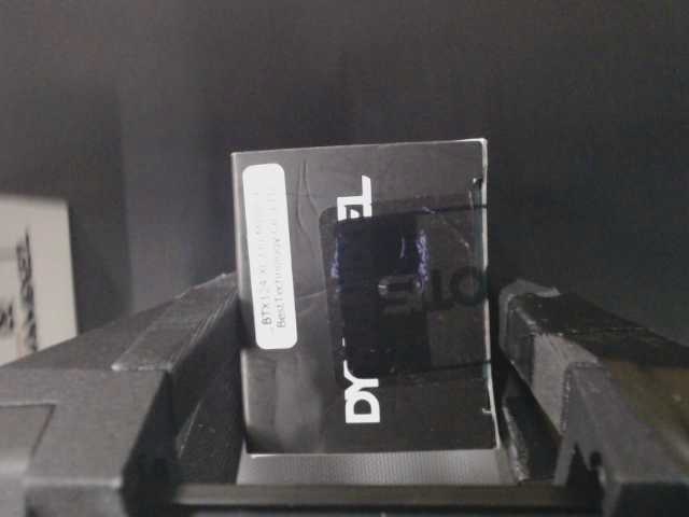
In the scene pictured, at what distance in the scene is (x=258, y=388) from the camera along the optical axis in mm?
131

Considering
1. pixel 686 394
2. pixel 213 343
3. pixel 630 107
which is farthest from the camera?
pixel 630 107

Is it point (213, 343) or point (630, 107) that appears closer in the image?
point (213, 343)

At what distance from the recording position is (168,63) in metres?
0.197

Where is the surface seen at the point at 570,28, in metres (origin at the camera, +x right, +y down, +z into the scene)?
(0.061, -0.064, 0.187)

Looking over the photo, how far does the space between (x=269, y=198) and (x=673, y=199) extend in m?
0.116

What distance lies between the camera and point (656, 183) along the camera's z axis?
0.186 metres

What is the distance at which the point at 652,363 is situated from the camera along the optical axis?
9.4cm

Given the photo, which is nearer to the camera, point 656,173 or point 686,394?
point 686,394

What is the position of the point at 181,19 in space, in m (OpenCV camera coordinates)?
(-0.045, -0.070, 0.196)

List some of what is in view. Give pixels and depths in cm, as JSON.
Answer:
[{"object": "box", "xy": [366, 248], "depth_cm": 12.8}]

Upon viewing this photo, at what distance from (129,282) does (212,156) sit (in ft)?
0.142

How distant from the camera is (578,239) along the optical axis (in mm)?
189

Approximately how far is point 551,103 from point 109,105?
123mm

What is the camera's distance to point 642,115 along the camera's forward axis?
186 millimetres

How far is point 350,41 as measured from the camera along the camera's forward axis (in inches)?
7.59

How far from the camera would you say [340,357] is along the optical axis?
5.08 inches

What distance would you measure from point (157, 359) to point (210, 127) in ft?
0.360
